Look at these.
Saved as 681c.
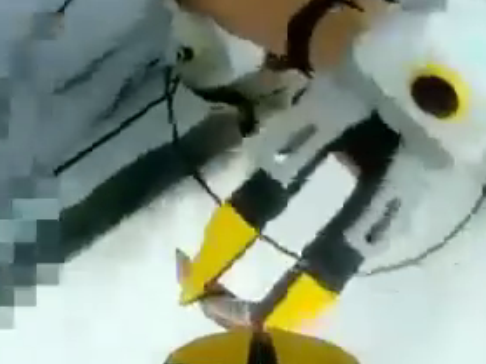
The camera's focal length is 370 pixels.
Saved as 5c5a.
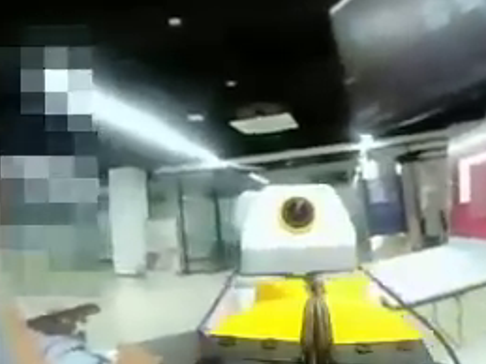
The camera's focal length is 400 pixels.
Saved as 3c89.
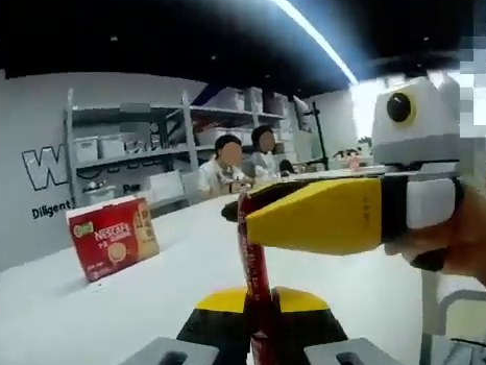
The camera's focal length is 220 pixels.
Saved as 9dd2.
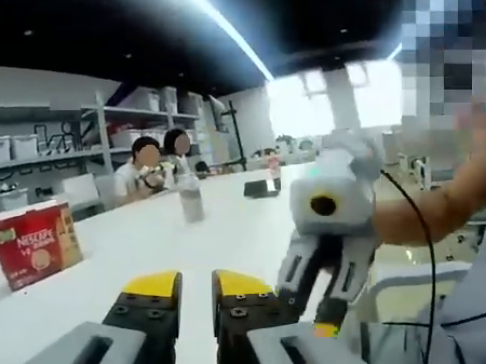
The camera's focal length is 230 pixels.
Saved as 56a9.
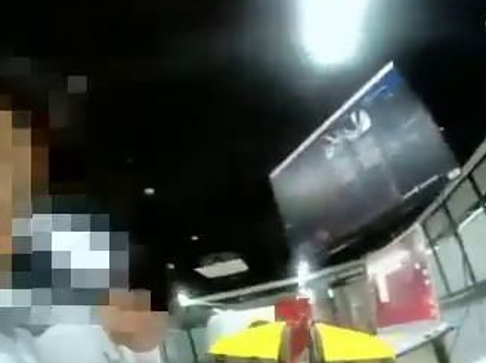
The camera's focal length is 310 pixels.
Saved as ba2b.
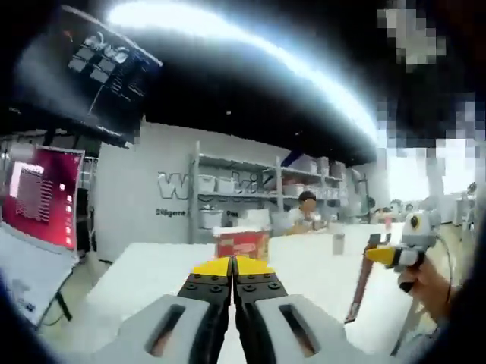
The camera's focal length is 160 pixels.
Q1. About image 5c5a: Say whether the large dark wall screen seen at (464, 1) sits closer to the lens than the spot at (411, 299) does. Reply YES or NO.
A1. NO

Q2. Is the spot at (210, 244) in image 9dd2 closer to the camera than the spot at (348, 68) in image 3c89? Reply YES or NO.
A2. YES

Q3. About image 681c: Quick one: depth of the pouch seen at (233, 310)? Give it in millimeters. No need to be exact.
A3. 151 millimetres

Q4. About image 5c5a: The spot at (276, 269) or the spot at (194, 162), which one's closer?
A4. the spot at (276, 269)

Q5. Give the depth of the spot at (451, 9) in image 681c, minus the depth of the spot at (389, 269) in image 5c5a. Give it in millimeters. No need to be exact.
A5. -616 millimetres

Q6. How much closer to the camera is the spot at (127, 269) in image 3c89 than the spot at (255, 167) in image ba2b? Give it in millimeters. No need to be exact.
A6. 2473 millimetres

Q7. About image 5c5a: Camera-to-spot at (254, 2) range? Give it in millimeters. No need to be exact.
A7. 2820 millimetres

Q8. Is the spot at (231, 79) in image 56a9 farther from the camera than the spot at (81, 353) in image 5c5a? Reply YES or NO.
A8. YES

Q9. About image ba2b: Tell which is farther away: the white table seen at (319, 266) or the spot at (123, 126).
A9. the white table seen at (319, 266)

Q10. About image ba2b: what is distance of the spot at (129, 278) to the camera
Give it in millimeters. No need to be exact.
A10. 387 millimetres

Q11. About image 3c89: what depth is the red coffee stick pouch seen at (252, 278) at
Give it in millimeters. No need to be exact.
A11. 91 millimetres

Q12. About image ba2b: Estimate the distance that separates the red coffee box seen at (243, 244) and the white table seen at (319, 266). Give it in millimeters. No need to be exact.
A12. 356 millimetres

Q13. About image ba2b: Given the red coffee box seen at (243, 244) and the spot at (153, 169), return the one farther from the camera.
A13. the spot at (153, 169)

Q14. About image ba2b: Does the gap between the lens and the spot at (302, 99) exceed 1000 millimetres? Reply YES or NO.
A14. YES

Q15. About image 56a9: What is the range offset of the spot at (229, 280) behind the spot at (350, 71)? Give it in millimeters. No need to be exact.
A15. 2774 millimetres

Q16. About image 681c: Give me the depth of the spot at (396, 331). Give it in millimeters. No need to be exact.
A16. 412 millimetres

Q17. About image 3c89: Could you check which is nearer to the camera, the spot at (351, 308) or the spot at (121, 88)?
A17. the spot at (351, 308)

